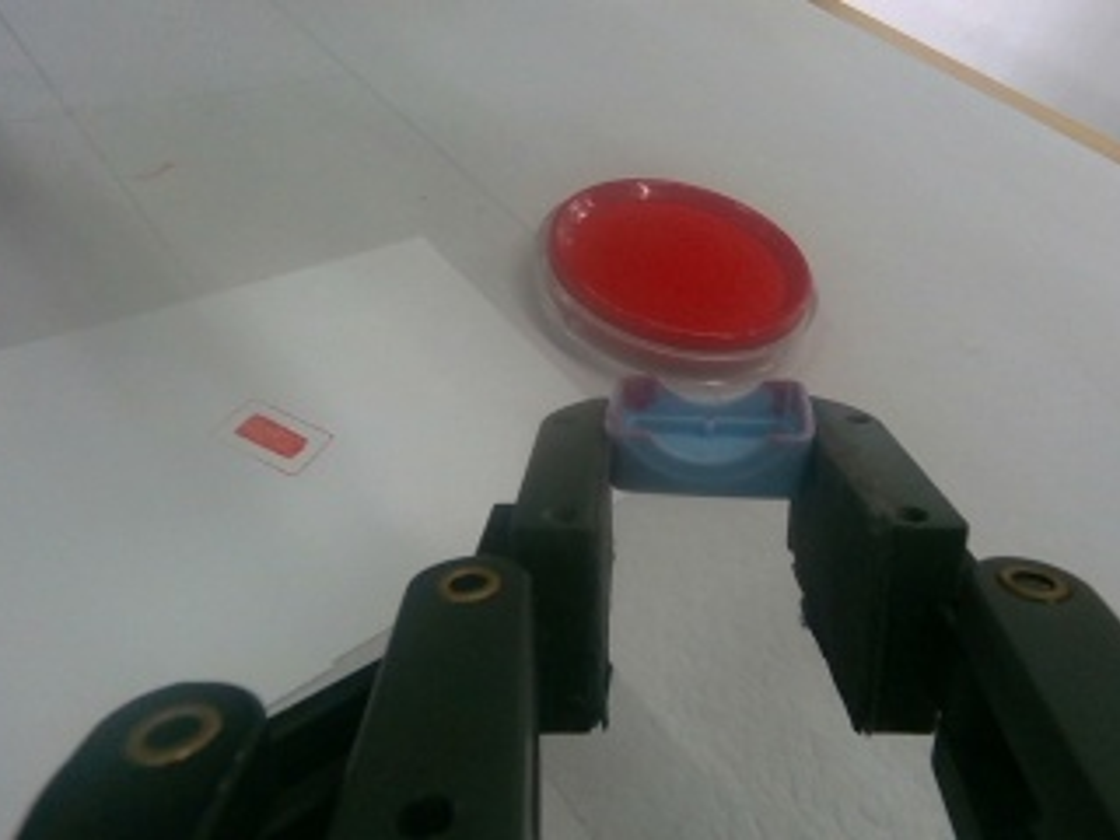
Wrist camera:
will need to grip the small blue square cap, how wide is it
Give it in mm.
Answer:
10 millimetres
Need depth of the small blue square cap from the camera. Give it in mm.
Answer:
83 millimetres
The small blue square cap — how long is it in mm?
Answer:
22 millimetres
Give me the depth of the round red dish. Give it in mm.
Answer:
212 millimetres
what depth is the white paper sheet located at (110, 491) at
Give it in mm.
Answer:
146 millimetres
